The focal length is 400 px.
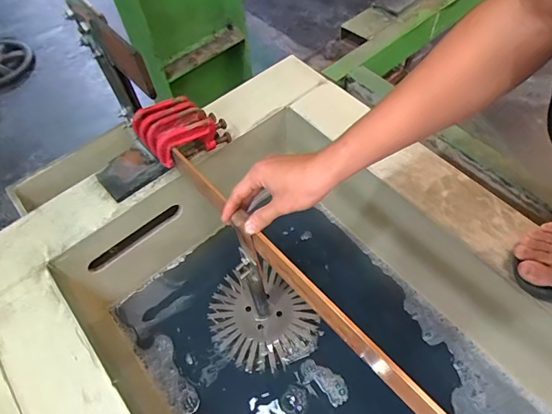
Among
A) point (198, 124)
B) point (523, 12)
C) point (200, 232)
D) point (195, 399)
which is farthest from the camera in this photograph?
point (200, 232)

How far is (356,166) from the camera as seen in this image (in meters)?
0.417

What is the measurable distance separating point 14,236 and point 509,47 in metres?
0.690

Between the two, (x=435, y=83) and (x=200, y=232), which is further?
(x=200, y=232)

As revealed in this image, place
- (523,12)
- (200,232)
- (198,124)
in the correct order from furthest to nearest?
(200,232) > (198,124) > (523,12)

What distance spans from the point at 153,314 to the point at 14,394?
1.390 ft

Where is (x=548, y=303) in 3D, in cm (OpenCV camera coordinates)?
(36.2, 12.8, 52.8)

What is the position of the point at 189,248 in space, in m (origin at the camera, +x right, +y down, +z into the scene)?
(-0.180, 0.086, 0.830)

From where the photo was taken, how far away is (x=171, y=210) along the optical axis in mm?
722

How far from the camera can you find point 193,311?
0.987m

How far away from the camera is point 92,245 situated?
2.103 ft

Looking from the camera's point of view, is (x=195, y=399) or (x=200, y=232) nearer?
(x=195, y=399)

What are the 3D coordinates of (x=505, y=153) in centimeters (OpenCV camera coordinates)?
(36.8, -8.5, 63.8)

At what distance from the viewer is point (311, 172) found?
0.423 meters

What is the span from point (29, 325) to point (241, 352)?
0.352 m

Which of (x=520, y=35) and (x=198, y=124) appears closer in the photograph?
(x=520, y=35)

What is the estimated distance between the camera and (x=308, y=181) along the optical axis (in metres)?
0.425

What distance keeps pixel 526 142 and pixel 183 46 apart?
2.466ft

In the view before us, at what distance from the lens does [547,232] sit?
54.4 centimetres

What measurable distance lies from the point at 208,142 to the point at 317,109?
255 mm

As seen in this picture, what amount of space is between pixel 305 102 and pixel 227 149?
178mm

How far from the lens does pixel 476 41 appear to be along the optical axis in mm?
340

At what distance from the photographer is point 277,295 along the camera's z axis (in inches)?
31.14
